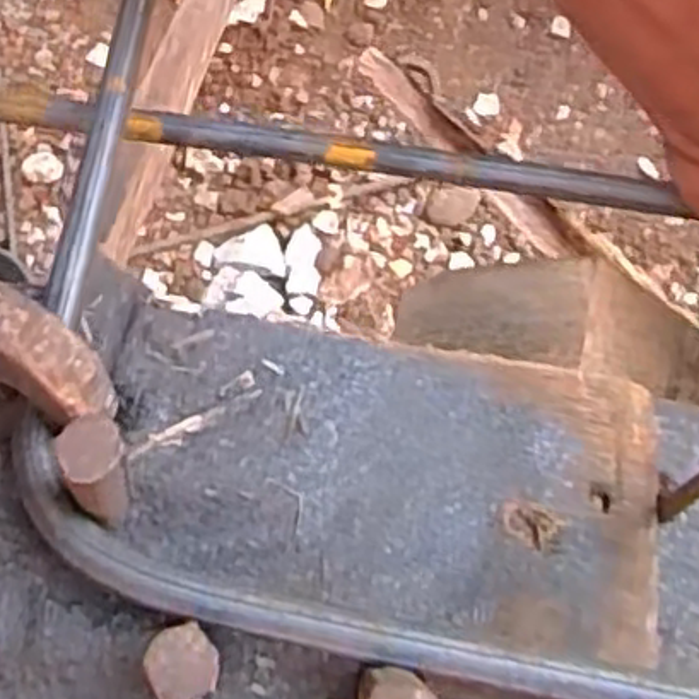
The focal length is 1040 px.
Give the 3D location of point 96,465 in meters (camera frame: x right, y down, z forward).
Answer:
(-0.039, 0.017, 0.160)

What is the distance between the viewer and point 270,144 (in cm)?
24.0

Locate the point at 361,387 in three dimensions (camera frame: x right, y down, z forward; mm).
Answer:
(2, 7, 207)

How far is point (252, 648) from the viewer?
0.628 ft

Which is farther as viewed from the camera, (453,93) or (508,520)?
(453,93)

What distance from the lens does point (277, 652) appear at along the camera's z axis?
0.19 m

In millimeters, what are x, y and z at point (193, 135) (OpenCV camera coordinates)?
(-37, -51, 240)

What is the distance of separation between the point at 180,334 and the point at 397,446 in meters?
0.05

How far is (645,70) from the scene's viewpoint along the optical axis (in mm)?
210

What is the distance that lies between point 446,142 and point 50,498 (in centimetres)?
29.4

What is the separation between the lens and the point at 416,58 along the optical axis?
1.03 metres

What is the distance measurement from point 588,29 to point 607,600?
111mm

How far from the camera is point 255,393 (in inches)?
7.98

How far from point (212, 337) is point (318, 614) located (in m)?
0.06

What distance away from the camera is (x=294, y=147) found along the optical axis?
0.24 meters

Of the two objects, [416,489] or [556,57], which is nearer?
[416,489]

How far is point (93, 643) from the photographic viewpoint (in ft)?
0.61

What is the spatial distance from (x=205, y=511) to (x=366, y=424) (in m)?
0.04

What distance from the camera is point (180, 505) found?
0.19 meters

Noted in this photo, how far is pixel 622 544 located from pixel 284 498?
2.47 inches
